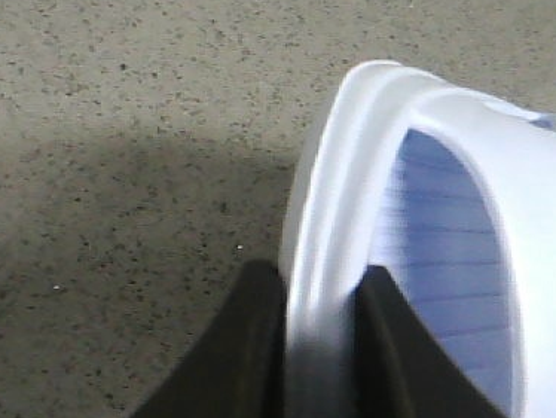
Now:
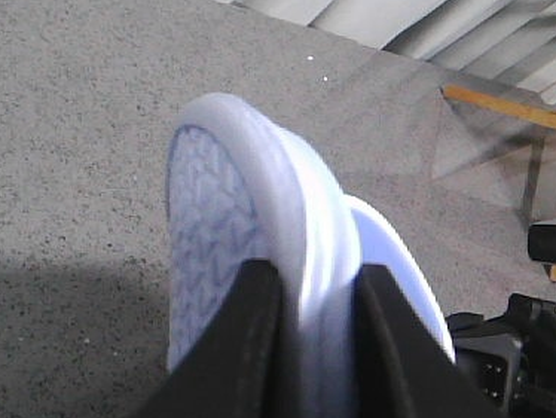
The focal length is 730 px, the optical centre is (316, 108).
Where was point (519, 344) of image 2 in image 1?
moved
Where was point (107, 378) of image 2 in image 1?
hidden
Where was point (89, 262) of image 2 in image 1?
hidden
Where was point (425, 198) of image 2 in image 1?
out of view
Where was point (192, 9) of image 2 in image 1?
out of view
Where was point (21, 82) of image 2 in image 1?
out of view
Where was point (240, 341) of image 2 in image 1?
on the gripper
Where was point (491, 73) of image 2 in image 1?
out of view
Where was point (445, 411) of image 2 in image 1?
on the gripper
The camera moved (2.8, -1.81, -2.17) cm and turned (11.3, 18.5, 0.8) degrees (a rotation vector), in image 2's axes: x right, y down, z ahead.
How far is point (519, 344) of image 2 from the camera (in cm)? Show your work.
Match in image 1: it moved, so can't triangulate
Depth by eye ≈ 37.5 cm
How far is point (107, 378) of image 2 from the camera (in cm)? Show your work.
Match in image 1: hidden, so can't triangulate
Depth by eye ≈ 38.3 cm
